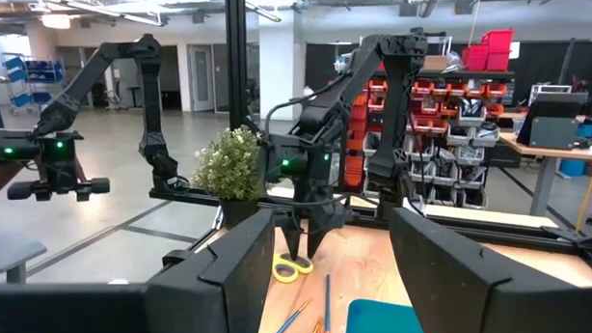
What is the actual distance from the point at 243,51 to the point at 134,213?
244.1cm

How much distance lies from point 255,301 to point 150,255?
2284 mm

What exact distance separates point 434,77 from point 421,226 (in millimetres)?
2161

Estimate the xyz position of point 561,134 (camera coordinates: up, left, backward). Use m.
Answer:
(0.189, -1.583, -1.805)

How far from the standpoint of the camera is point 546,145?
6.040ft

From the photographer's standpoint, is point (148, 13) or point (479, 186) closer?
point (479, 186)

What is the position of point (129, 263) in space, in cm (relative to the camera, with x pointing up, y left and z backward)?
(-61.8, 105.4, -198.1)

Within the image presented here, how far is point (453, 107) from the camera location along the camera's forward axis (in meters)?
2.02

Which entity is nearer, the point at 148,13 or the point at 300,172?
the point at 300,172

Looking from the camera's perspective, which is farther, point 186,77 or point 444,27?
point 186,77

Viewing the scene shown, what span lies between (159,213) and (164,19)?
3.87 meters

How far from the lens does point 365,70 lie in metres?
0.55

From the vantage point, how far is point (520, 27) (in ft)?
13.20

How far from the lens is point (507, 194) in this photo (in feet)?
9.70

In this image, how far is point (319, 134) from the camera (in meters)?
0.51

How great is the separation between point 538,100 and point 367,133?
1102 millimetres

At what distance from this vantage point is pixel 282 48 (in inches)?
201.92

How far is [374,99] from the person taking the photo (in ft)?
7.41

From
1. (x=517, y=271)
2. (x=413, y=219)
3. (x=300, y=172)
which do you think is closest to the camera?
(x=517, y=271)

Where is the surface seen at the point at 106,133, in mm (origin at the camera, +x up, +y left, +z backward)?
(547, 3159, -5212)

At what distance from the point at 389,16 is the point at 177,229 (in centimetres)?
432.0

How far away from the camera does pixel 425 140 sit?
2188 mm

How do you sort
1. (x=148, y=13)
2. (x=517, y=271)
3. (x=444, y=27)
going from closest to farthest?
(x=517, y=271)
(x=444, y=27)
(x=148, y=13)
